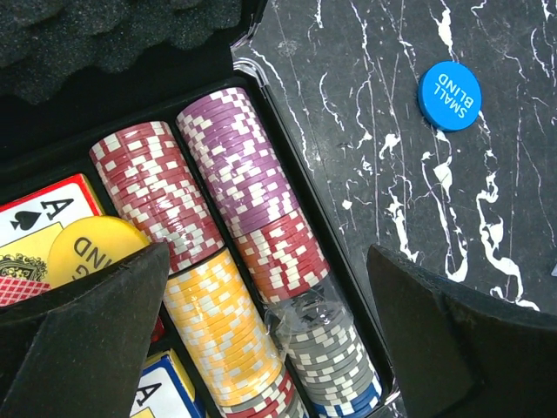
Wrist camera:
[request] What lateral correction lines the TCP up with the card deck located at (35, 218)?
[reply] Left 108 mm.
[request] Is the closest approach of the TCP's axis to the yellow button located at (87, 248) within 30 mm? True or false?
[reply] False.
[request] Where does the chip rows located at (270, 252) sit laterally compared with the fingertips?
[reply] Right 1 mm.
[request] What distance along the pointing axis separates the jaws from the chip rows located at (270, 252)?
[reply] About 9 mm.
